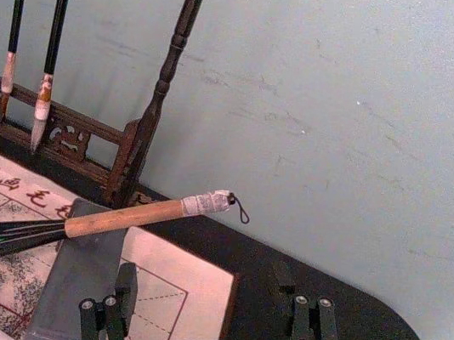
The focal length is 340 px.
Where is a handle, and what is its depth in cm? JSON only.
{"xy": [210, 202], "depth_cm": 22.2}
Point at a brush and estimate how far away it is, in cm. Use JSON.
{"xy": [43, 96], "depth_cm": 30.5}
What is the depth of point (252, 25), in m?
0.36
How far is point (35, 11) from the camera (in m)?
0.42
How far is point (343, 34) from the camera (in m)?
0.34
